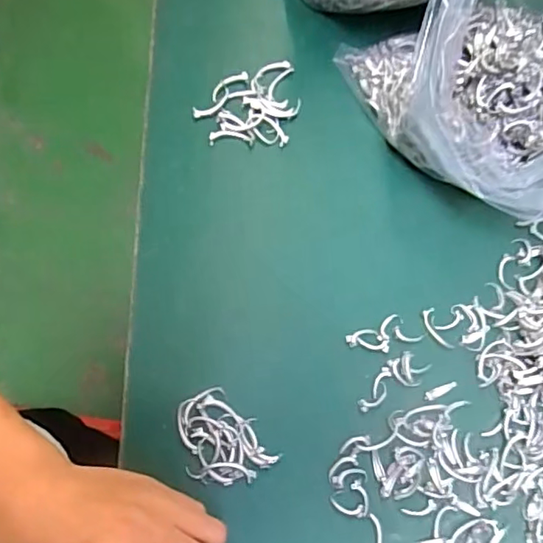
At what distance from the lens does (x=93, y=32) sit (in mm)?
1249

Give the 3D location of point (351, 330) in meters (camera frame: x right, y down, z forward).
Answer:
(0.050, 0.038, 0.348)

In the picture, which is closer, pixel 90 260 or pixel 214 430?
pixel 214 430

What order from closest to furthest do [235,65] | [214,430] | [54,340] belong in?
[214,430] → [235,65] → [54,340]

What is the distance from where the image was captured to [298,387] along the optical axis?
0.34m

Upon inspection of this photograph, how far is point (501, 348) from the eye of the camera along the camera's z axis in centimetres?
34.8

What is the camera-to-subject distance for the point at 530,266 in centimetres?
37.0

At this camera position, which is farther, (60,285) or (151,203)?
(60,285)

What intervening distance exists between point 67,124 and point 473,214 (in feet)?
3.41

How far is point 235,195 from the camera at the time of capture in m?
0.38

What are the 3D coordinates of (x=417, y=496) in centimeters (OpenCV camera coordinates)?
(8.6, 13.2, 31.4)

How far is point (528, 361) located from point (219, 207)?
8.77 inches

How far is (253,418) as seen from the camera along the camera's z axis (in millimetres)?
326

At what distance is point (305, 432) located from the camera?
1.069ft

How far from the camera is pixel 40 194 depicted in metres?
1.16

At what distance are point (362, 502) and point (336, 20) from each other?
33.9 cm

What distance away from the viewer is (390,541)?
0.31 m

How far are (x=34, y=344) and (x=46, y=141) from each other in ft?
1.45

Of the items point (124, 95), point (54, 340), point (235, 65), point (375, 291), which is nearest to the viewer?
point (375, 291)

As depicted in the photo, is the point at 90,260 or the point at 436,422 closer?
the point at 436,422

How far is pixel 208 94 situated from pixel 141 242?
0.391 feet

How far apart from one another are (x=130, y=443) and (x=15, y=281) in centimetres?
89.9

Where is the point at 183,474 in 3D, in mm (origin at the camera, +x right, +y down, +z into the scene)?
(-52, 118, 311)
